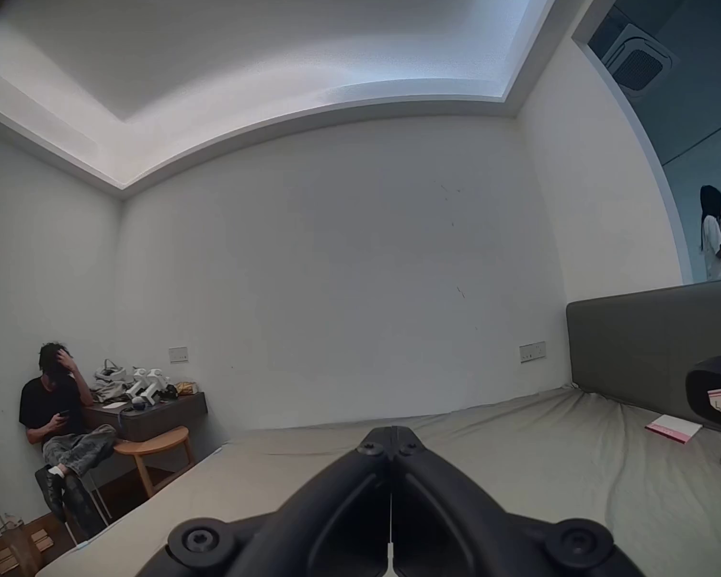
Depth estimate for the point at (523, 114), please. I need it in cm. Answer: Roughly 140.2 cm from the viewpoint.
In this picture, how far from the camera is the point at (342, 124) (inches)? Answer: Roughly 64.3 in.
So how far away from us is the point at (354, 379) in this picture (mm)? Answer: Roughly 1396 mm.
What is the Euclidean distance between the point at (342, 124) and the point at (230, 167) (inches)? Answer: The distance is about 32.4 in.
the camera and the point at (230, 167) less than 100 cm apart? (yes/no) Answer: no
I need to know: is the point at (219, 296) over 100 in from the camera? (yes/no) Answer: no
